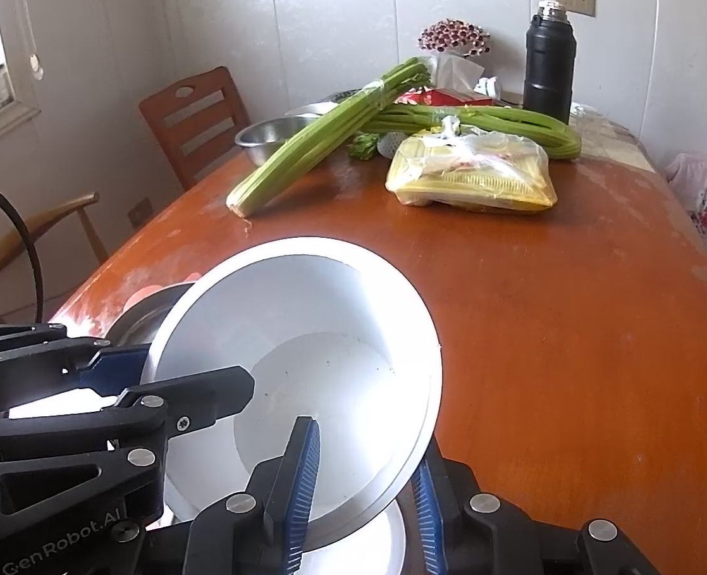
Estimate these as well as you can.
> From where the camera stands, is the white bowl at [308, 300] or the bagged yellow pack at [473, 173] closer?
the white bowl
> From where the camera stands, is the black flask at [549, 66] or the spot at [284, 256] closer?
the spot at [284, 256]
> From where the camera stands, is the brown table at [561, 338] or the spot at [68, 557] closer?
the spot at [68, 557]
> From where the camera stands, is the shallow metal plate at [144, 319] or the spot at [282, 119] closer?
the shallow metal plate at [144, 319]
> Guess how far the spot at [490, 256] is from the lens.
40.0cm
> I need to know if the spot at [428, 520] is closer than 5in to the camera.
yes
